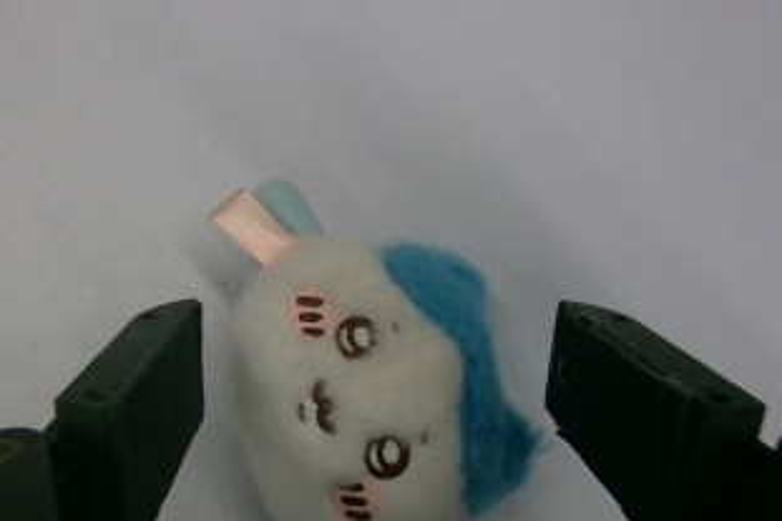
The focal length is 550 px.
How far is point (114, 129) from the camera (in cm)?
13.6
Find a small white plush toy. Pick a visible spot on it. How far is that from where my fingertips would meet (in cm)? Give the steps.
Where the fingertips would meet: pixel (371, 333), depth ≈ 11.2 cm
Small white plush toy: pixel (375, 403), depth ≈ 9.1 cm
Forward = object depth - fingertip depth = 9.1 - 11.2 = -2.1 cm
Right of the fingertips ≈ -0.1 cm
Down from the fingertips ≈ 1.1 cm
Total distance = √(forward² + right² + down²) = √((-2.1)² + (-0.1)² + 1.1²) = 2.4 cm
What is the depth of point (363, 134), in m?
0.14
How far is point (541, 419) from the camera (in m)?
0.13
